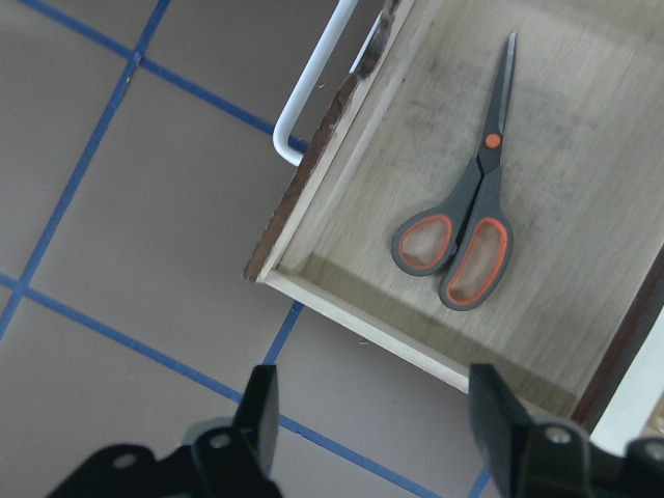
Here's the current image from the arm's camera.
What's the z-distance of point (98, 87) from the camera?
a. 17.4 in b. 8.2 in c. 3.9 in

a

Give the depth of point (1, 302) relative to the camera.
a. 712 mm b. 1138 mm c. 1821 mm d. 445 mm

d

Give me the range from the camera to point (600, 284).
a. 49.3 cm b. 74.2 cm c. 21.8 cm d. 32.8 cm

d

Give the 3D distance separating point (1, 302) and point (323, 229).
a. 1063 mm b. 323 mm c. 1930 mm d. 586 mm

b

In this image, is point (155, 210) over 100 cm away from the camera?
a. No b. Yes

a

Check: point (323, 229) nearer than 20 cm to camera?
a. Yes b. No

b

